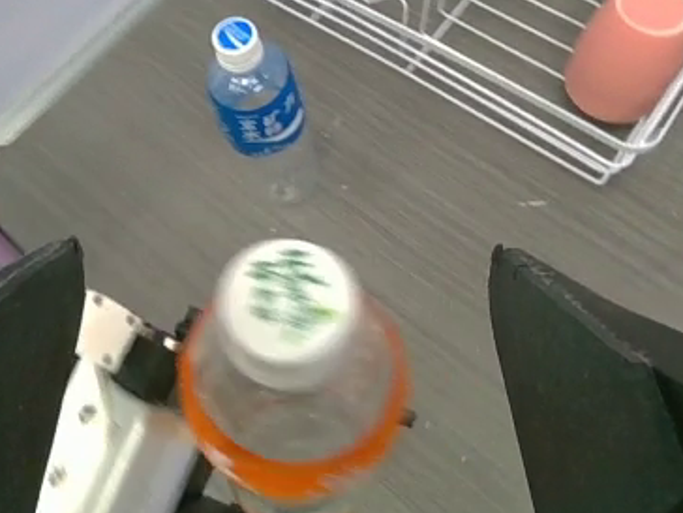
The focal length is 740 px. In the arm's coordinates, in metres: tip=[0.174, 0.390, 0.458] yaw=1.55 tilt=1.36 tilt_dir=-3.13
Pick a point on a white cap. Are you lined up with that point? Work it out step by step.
White cap: at (289, 301)
Spot straight below the gripper: (291, 279)
Offset right in the image ≈ 0.000 m
Offset up in the image ≈ -0.005 m
Image right, in the arm's axes = (cos(yaw), sin(yaw)) = (cos(1.55), sin(1.55)) = (0.021, 1.000)
Image up, in the arm's axes = (-sin(yaw), cos(yaw)) = (-1.000, 0.021)
Move = offset right · image right + offset up · image up = 0.000 · (0.021, 1.000) + (-0.005) · (-1.000, 0.021) = (0.005, 0.000) m
Goal = tip + move = (0.174, 0.390) + (0.005, 0.000) = (0.179, 0.390) m
Distance to move = √(0.005² + 0.000²) = 0.005 m
Lined up (within 0.02 m)? 0.005 < 0.02, so yes
